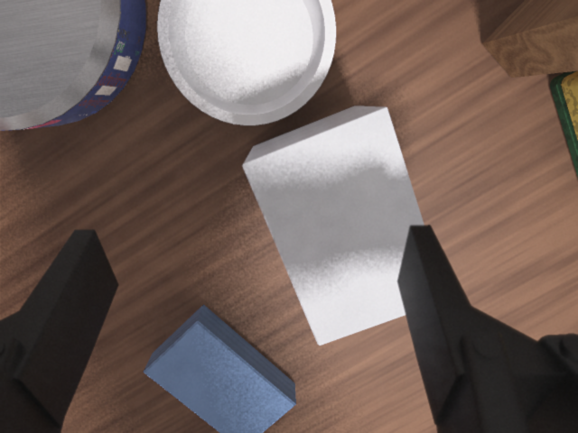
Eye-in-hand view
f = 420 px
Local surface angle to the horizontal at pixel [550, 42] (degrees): 90
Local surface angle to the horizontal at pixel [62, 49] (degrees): 0
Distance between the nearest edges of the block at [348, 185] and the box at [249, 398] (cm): 4.0
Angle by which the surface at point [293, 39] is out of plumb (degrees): 90
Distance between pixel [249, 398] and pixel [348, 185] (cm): 11.2
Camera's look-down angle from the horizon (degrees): 75
